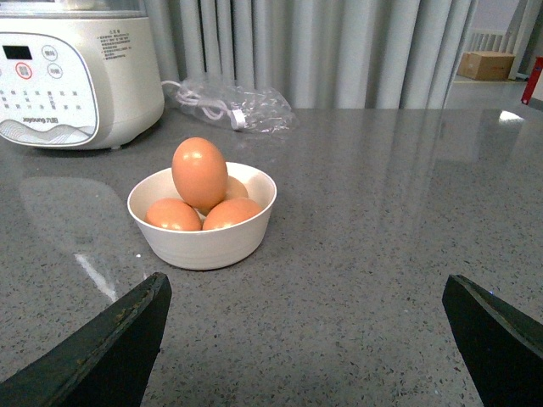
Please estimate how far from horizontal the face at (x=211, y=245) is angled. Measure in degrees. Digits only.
74
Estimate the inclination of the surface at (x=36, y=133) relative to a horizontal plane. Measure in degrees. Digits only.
90
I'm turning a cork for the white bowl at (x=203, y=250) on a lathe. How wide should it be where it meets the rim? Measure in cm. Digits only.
11
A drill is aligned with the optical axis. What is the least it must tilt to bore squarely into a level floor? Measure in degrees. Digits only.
60
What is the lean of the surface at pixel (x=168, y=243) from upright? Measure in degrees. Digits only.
16
